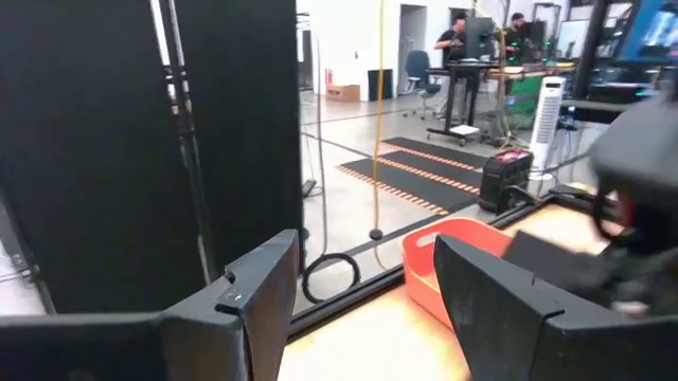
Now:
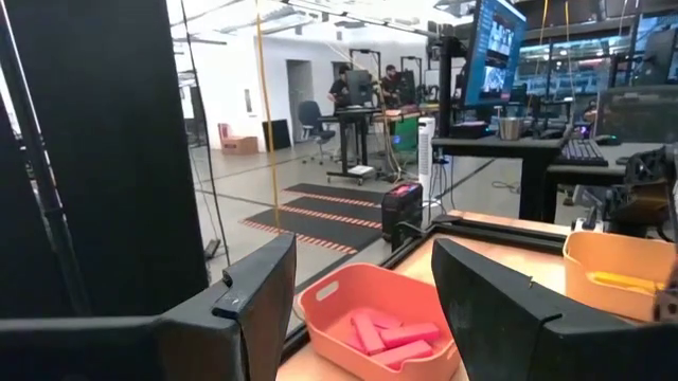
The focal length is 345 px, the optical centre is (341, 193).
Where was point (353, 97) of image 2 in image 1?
[469, 49]
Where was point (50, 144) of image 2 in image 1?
[189, 77]
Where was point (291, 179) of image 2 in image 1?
[390, 131]
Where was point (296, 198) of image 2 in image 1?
[392, 151]
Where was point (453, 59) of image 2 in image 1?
[610, 6]
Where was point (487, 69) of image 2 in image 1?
[662, 16]
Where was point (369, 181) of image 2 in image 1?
[472, 143]
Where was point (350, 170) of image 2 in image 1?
[452, 129]
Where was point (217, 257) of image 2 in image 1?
[312, 197]
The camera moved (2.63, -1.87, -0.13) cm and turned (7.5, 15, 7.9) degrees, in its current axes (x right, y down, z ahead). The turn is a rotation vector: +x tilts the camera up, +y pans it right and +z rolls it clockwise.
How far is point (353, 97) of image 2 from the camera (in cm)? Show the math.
Match in image 1: (469, 49)
Lens distortion: small
Corrected for the turn = (469, 49) rotated by (-7.5, -15, -7.9) degrees = (354, 97)
Parallax in x = 354 - 353 = 1 px, too small to triangulate
Estimated depth ~ 431.0 cm
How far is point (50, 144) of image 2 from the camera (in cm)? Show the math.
Match in image 1: (189, 77)
Lens distortion: small
Corrected for the turn = (189, 77) rotated by (-7.5, -15, -7.9) degrees = (58, 141)
Parallax in x = 58 - 50 = 8 px, too small to triangulate
Estimated depth ~ 99.7 cm
